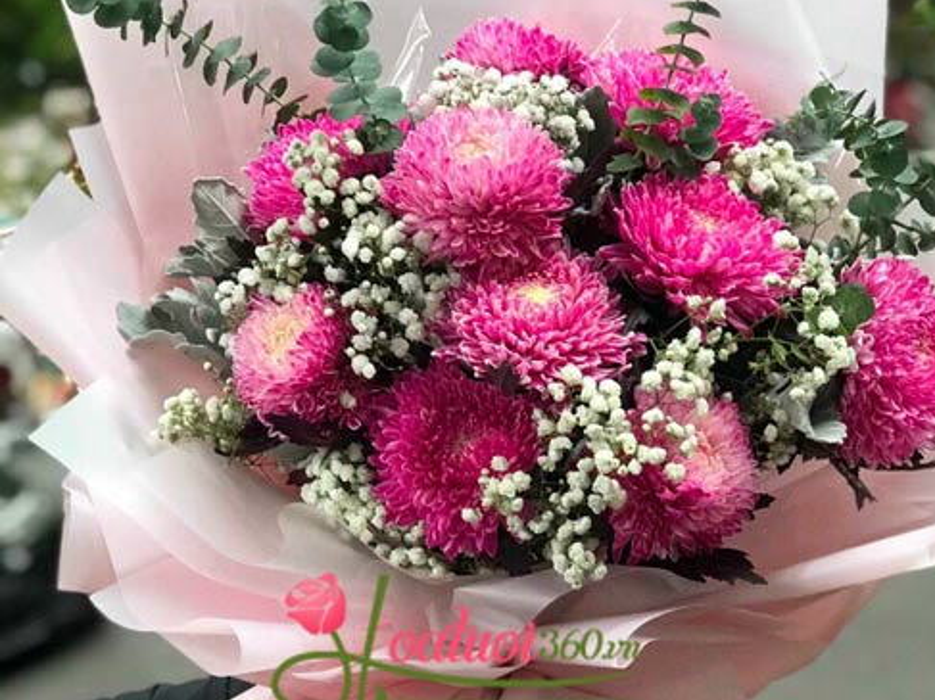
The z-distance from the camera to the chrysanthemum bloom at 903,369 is 1.073 meters.
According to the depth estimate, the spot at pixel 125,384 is 1.140 meters from the camera.
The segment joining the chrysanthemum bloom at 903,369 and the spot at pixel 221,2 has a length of 0.414 meters.
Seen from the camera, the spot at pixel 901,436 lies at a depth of 1.078 meters.
